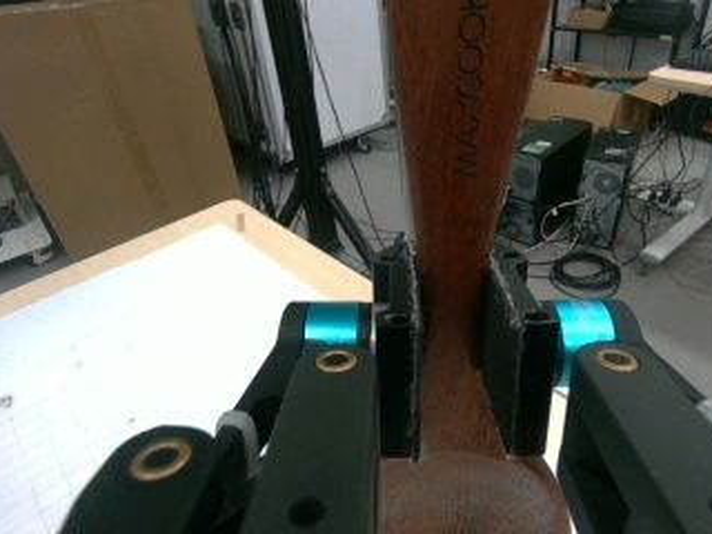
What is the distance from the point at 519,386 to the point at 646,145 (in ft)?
8.75

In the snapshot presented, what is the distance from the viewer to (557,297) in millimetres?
1497

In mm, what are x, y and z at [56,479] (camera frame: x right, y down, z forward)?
(-266, 190, 451)

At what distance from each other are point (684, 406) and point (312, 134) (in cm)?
160.1

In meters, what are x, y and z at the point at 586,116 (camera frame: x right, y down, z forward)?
(1.132, -0.738, 2.282)

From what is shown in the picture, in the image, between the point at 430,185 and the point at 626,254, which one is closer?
the point at 430,185

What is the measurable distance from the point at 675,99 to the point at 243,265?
2.41 meters

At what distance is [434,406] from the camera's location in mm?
107

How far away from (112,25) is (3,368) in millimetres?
1534

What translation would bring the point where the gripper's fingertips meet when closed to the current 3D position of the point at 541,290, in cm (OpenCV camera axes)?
(58.9, 6.8, 142.2)

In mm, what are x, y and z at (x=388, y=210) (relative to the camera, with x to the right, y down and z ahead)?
(144, -246, 2102)

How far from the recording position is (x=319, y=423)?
0.06m

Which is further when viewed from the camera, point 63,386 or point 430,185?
point 63,386

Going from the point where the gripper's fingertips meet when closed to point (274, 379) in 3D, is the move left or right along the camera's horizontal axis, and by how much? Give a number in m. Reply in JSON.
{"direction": "left", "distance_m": 0.031}

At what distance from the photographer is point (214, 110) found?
2.03 meters

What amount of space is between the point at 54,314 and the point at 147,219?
1503 mm

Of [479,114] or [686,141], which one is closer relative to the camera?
[479,114]

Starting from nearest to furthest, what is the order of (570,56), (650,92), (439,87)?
(439,87)
(650,92)
(570,56)

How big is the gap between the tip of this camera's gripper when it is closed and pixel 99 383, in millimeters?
538

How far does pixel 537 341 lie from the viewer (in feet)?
0.25

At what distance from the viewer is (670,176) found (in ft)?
6.54

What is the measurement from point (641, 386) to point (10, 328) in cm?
76.3

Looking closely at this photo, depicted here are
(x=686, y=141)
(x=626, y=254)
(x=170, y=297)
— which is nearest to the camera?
(x=170, y=297)

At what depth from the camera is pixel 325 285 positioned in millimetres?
655

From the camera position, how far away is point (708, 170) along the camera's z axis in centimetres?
153.3

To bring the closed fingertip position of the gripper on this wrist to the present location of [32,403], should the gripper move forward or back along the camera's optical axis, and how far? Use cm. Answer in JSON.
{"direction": "forward", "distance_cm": 42.2}

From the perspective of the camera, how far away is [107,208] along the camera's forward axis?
1.97 m
